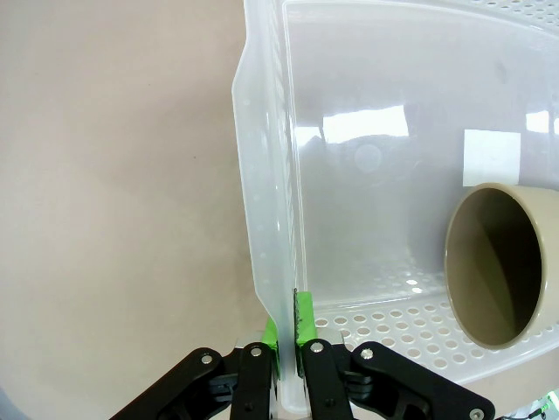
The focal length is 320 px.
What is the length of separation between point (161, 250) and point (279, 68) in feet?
0.433

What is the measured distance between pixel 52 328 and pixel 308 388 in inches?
10.46

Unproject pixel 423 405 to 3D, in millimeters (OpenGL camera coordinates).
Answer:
(41, -55, -73)

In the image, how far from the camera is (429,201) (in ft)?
0.585

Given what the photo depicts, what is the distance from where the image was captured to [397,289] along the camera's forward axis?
192 mm

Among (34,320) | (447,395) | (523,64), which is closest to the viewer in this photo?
(447,395)

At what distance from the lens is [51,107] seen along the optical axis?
0.551 feet

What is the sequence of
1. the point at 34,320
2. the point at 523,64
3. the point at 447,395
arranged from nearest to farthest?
1. the point at 447,395
2. the point at 523,64
3. the point at 34,320

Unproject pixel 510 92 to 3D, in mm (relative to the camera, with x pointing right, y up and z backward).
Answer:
(150, 79, -156)

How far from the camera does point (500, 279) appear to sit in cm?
16.6

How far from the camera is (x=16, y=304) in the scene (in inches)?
8.65

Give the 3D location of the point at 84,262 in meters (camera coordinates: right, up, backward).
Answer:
(-0.143, -0.035, -0.200)

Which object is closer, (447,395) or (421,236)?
(447,395)

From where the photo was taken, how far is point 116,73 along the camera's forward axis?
16.2 centimetres

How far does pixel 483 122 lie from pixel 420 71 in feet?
0.173

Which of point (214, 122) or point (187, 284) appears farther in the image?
point (187, 284)

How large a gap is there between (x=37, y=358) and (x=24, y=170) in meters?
0.207

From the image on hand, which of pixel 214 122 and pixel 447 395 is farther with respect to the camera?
pixel 214 122

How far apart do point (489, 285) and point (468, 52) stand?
0.474 ft

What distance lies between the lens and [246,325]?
0.207 m

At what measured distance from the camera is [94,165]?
0.179 meters

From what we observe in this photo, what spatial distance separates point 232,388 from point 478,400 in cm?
7.6

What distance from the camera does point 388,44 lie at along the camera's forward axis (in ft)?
0.503
